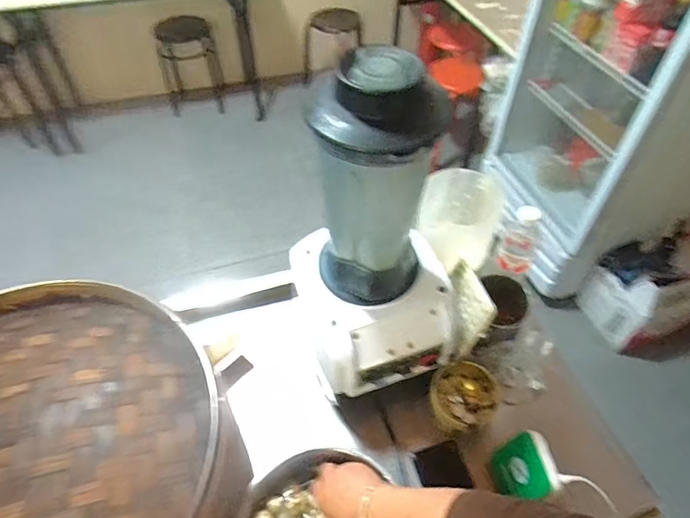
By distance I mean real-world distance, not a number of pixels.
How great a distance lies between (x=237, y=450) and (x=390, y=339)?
0.849 feet

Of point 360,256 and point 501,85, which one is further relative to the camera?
point 501,85

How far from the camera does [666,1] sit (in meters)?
1.277

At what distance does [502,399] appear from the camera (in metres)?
0.807

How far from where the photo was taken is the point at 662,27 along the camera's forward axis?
1315mm

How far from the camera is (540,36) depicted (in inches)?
73.21

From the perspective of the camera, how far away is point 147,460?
565 mm

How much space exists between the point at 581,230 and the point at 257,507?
1.623m

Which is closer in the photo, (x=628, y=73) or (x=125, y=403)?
(x=125, y=403)

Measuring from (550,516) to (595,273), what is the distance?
1.796m

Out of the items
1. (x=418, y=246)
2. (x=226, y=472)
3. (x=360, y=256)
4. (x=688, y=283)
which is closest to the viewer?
(x=226, y=472)

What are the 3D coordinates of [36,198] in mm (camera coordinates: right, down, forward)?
(-1419, -279, 2230)

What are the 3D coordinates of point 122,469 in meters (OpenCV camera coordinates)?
(-0.256, 0.243, 0.553)

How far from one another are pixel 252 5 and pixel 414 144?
98.27 inches

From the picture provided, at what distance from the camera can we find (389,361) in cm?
70.3

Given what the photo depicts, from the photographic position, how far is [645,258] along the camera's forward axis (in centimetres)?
196.1

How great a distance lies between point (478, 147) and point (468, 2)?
78.4 cm

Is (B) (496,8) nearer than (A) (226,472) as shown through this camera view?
No

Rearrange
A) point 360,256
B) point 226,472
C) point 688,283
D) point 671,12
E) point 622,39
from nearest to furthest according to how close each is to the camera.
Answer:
point 226,472 < point 360,256 < point 671,12 < point 622,39 < point 688,283

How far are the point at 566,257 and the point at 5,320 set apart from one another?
1.894 meters

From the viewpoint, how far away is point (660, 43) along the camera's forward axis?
134.1 centimetres

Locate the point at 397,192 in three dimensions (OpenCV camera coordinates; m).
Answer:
(0.067, -0.082, 0.582)

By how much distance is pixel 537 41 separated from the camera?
1.898 m
